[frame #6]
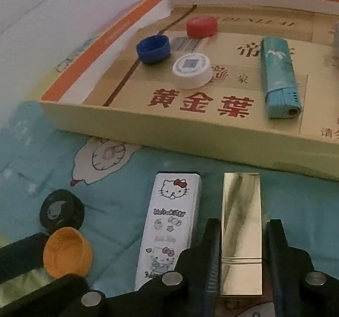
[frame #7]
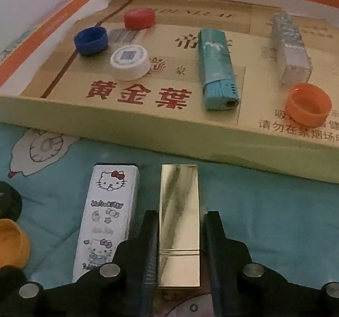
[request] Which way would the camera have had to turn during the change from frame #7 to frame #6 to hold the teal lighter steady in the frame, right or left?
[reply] right
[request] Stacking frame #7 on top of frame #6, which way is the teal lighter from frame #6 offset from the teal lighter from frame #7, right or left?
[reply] right
